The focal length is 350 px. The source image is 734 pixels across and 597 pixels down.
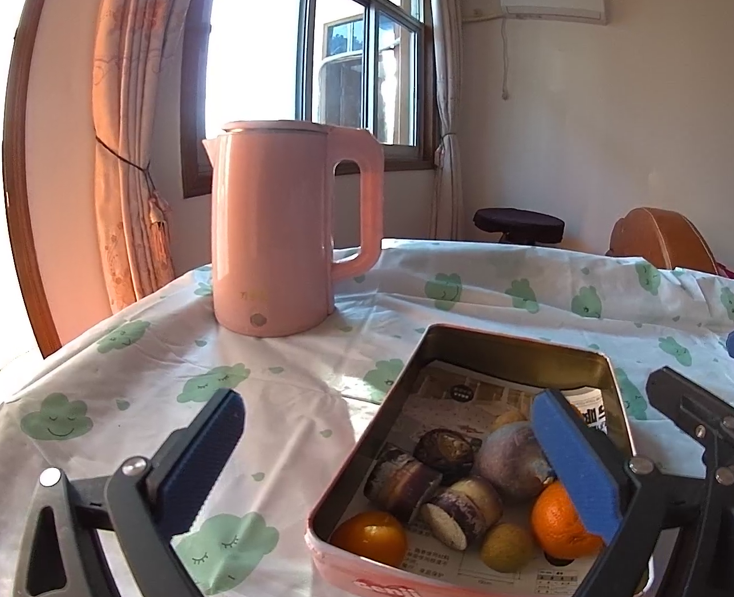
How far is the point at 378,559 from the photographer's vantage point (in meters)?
0.117

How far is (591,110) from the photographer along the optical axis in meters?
1.787

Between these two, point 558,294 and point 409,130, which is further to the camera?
point 409,130

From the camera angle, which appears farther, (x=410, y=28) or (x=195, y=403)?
(x=410, y=28)

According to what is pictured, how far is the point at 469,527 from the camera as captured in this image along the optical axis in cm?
12.8

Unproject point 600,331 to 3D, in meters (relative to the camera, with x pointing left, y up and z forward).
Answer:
(-0.268, -0.039, 0.336)

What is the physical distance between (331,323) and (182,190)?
2.633 ft

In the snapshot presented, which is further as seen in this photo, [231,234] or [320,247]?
[320,247]

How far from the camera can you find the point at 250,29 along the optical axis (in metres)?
0.976

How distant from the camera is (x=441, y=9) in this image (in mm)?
1680

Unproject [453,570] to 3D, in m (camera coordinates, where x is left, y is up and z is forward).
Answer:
(-0.040, -0.133, 0.128)

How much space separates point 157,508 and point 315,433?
0.174 m

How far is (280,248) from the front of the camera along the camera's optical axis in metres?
0.330

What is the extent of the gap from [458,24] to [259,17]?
1.620 meters

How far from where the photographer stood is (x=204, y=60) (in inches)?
31.71

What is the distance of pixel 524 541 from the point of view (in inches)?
4.73

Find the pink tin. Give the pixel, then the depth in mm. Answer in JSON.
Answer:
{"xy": [511, 353], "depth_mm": 256}

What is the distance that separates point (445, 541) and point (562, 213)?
2.541 meters
